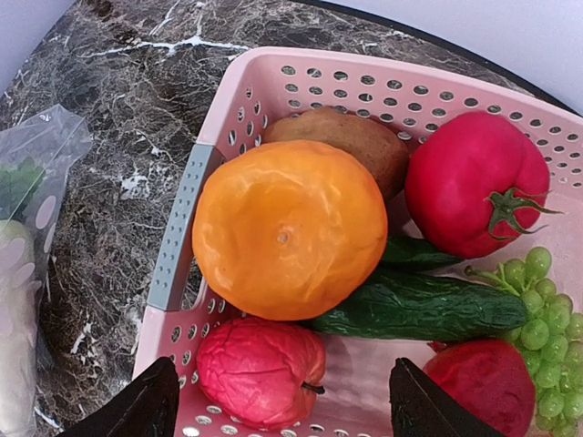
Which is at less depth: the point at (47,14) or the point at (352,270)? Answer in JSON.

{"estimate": "point at (352,270)"}

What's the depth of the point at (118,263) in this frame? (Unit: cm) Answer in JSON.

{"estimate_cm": 22.7}

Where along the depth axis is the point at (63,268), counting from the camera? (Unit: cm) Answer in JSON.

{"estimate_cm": 23.6}

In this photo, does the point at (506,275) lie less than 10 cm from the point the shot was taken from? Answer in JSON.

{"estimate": false}

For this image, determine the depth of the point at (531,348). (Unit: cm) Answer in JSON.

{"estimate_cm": 13.2}

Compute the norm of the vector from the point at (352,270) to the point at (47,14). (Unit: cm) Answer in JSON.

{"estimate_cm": 66.1}

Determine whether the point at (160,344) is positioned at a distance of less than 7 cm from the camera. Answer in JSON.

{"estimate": false}

